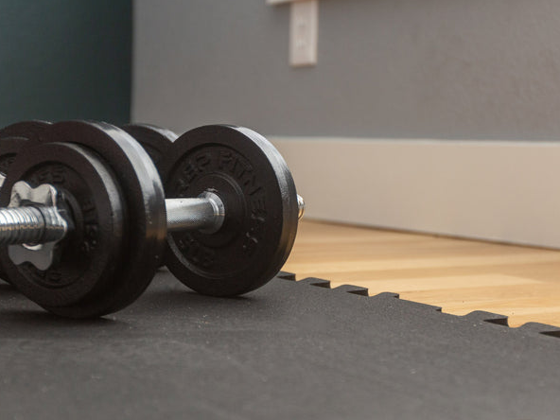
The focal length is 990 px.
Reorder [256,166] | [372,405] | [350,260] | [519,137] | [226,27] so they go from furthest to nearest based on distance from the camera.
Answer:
1. [226,27]
2. [519,137]
3. [350,260]
4. [256,166]
5. [372,405]

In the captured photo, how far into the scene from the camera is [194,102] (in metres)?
2.76

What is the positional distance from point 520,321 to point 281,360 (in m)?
0.32

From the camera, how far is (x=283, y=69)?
2.39 meters

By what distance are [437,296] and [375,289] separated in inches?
3.3

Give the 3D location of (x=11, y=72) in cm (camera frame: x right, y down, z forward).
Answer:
(-77, -40, 289)

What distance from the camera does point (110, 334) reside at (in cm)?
85

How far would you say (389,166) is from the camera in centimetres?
201

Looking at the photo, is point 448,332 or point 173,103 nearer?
point 448,332

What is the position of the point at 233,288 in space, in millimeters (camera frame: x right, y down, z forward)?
(-49, 83, 1051)

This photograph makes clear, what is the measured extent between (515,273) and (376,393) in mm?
726

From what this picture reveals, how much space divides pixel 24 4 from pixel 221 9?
0.65 meters

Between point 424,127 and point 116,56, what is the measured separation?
1368 millimetres

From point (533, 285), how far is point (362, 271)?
24cm

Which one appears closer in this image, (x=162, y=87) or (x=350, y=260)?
(x=350, y=260)

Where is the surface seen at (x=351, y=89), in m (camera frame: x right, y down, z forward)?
(0.16, -0.27, 2.18)

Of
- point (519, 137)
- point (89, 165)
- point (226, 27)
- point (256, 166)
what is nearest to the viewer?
point (89, 165)

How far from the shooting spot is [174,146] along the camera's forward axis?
111 centimetres

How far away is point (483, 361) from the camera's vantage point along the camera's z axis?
0.76 meters

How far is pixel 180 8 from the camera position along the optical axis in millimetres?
2834

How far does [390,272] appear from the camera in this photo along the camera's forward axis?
134 cm

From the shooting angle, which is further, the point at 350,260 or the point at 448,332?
the point at 350,260

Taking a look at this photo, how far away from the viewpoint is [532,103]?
174cm
